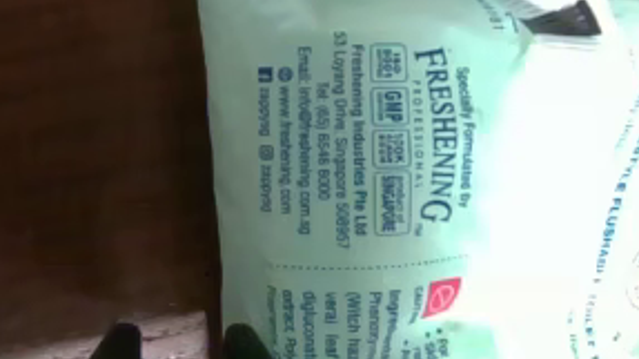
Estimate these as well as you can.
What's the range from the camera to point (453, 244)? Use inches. roughly 3.8 in
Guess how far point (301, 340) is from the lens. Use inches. roughly 3.7 in
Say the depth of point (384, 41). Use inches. roughly 3.4 in
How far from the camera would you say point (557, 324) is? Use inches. roughly 4.5 in
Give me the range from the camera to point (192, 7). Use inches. roughly 3.9 in
